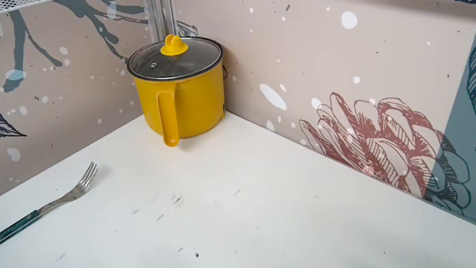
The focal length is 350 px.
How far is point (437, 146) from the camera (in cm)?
47.1
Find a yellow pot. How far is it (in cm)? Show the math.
Pixel: (175, 68)
Edges: (140, 101), (222, 74)
Size in the image = √((222 − 140)² + (101 − 74)²) = 86 px
Physical size ≈ 14.8 cm
Distance = focal length × physical size / size in the image = 350 × 14.8 / 86 = 60.2 cm
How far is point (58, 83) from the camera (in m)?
0.633
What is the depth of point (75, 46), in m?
0.636
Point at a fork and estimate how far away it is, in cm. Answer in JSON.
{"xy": [86, 181], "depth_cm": 55.0}
